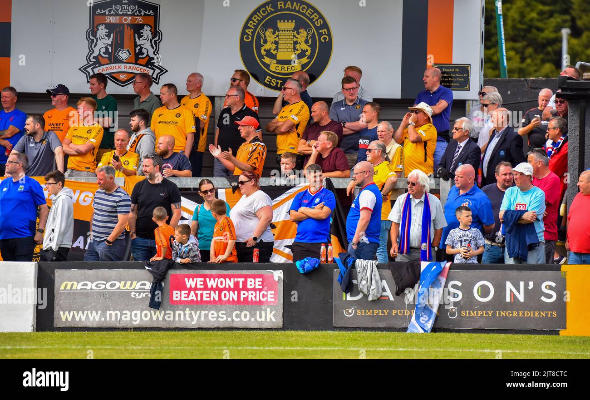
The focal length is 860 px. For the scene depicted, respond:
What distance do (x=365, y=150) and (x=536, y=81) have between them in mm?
5685

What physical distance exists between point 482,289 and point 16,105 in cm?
964

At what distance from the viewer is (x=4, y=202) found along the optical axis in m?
12.2

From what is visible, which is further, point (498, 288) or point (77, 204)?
point (77, 204)

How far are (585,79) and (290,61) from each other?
5.55 m

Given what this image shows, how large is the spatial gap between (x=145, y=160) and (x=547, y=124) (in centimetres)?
673

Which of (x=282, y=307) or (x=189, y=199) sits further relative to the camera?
(x=189, y=199)

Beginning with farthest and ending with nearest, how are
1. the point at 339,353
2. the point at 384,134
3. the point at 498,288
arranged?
the point at 384,134, the point at 498,288, the point at 339,353

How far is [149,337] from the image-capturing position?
33.4ft

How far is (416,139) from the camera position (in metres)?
13.0

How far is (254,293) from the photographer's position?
10.9 m

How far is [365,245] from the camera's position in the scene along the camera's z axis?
36.6ft

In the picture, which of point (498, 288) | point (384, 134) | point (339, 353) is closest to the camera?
point (339, 353)

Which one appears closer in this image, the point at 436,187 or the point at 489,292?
the point at 489,292

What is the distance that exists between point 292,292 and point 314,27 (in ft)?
20.3

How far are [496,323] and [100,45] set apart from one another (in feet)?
29.3

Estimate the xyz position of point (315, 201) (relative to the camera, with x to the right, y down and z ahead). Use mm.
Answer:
(273, 18, 11352)

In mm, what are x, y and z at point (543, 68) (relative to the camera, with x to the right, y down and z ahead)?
(11202, -5924, 38719)

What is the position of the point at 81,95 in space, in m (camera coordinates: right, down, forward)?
(-3.92, -1.93, 15.77)

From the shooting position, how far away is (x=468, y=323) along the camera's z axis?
35.0 ft

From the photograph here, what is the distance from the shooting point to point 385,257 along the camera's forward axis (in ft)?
39.1

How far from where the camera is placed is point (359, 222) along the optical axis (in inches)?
434

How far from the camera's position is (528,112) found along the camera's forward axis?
14.4 metres
